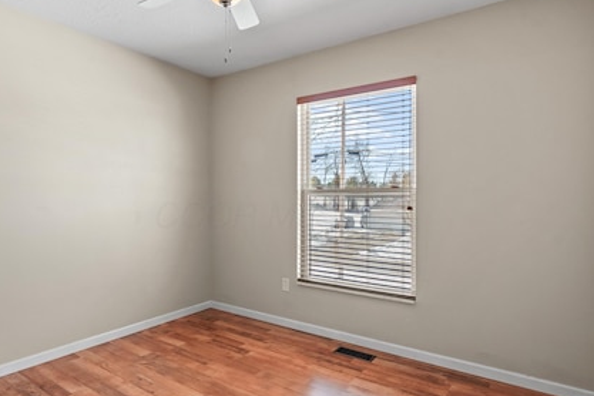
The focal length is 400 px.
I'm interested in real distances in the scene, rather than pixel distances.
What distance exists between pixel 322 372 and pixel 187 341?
116 cm

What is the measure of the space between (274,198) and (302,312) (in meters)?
1.07

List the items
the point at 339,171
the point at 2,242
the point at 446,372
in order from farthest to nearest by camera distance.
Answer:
the point at 339,171
the point at 446,372
the point at 2,242

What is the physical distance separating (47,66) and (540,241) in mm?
3489

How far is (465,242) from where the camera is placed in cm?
287

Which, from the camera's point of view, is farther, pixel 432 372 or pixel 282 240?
pixel 282 240

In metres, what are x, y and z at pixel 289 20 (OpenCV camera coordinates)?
(-0.07, -1.26, 2.90)

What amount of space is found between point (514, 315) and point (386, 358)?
899mm

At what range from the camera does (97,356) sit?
109 inches

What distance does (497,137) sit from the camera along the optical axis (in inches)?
109

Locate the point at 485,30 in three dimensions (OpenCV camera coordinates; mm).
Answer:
(1199, -1085, 2828)

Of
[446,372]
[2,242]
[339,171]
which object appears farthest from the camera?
[339,171]

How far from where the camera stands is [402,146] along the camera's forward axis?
3.15 m

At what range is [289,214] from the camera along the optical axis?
3644mm

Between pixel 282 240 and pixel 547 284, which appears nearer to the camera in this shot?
pixel 547 284

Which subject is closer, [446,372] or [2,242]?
[2,242]

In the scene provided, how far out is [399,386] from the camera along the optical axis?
8.43 feet

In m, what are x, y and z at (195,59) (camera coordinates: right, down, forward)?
(-0.94, -1.27, 3.60)

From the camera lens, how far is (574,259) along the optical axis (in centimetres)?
255

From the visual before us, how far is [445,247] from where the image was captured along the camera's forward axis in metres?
2.94

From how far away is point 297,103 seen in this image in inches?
142

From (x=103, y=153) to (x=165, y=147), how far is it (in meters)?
0.67

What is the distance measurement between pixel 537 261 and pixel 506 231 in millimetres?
242
